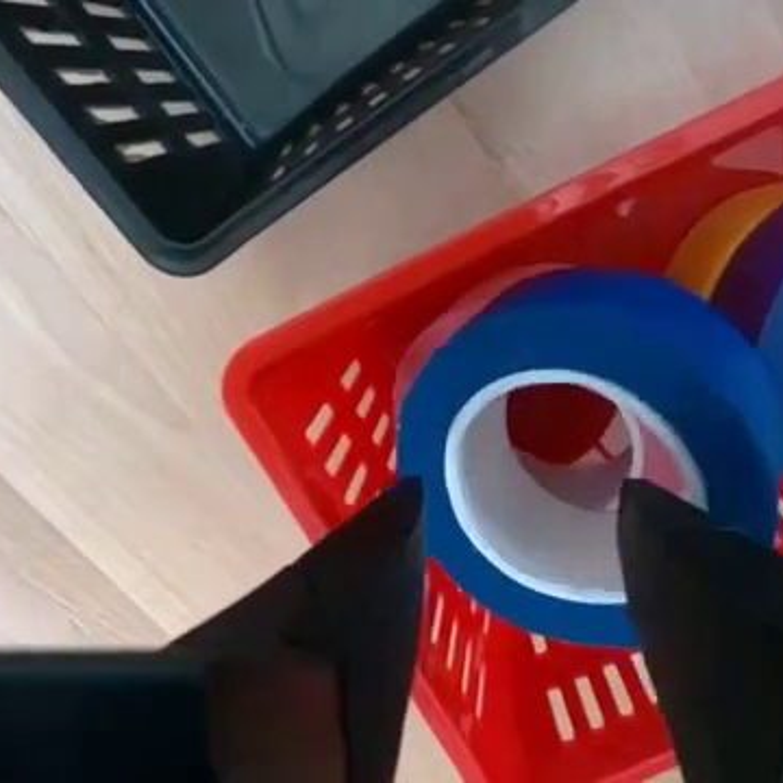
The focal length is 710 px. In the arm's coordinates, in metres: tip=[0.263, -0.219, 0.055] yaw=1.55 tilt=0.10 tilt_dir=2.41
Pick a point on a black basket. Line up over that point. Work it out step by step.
Black basket: pixel (90, 66)
Spot straight below the gripper: (507, 445)
Error right in the picture: about -0.070 m
Error up in the picture: about 0.068 m
Picture right, in the arm's axes = (cos(yaw), sin(yaw)) = (cos(1.55), sin(1.55)) = (0.021, 1.000)
Picture up, in the arm's axes = (-sin(yaw), cos(yaw)) = (-1.000, 0.021)
Move = error right * picture right + error up * picture up = -0.070 * (0.021, 1.000) + 0.068 * (-1.000, 0.021) = (-0.069, -0.069) m
New position = tip + move = (0.263, -0.219) + (-0.069, -0.069) = (0.194, -0.288) m
Length of the move = sqrt((-0.069)^2 + (-0.069)^2) = 0.098 m
Lined up before moving (within 0.02 m)? 0.098 >= 0.02, so no
